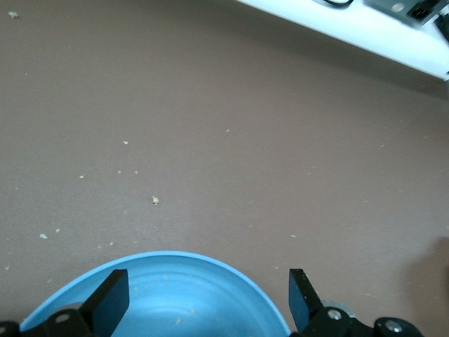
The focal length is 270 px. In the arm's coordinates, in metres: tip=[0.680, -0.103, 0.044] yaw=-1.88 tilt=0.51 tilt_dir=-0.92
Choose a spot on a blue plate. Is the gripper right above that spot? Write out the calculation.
Blue plate: at (175, 298)
Spot straight below the gripper: (201, 273)
Gap right in the image: about -0.015 m
Gap up in the image: about -0.016 m
Image right, in the arm's axes = (cos(yaw), sin(yaw)) = (cos(-1.88), sin(-1.88)) = (-0.304, -0.953)
Image up, in the arm's axes = (-sin(yaw), cos(yaw)) = (0.953, -0.304)
Move = gap right * image right + gap up * image up = -0.015 * (-0.304, -0.953) + (-0.016) * (0.953, -0.304) = (-0.011, 0.019) m
New position = tip + move = (0.680, -0.103) + (-0.011, 0.019) = (0.669, -0.084) m
Distance to move = sqrt((-0.011)^2 + 0.019^2) = 0.022 m
Lined up (within 0.02 m)? 0.022 >= 0.02, so no
